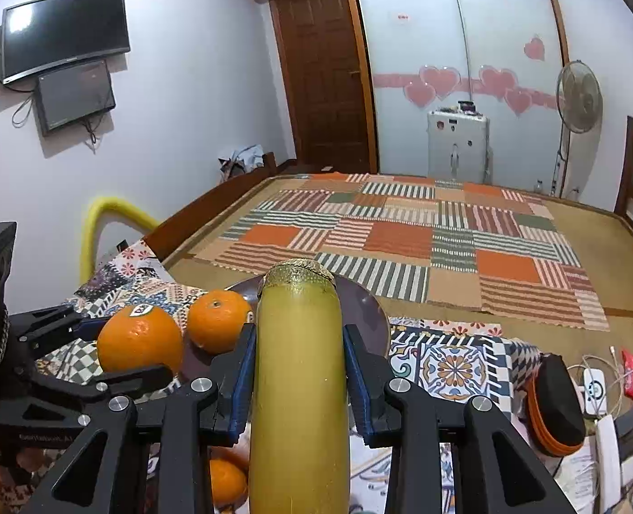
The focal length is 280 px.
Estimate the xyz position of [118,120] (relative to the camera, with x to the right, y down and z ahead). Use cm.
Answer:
(-101.1, -72.6, 105.1)

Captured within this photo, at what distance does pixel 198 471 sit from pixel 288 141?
3.028 m

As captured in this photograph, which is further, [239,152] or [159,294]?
[239,152]

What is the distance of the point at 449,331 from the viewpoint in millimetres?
471

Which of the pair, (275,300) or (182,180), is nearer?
(275,300)

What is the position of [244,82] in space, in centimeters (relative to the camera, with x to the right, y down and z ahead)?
(-58.8, -150.8, 200.4)

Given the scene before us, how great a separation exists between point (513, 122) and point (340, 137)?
163.8 cm

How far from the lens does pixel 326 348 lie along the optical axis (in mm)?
98

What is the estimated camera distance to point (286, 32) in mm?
2075

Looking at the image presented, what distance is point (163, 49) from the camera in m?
1.173

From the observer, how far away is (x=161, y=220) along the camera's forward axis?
4.756 feet

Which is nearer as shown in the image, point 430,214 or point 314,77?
point 430,214

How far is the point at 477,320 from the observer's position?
0.479 meters

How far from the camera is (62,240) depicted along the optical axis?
0.866m

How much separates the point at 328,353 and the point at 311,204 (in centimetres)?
95.9

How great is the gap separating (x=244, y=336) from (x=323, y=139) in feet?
9.245

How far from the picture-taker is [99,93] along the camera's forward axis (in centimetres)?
84.2
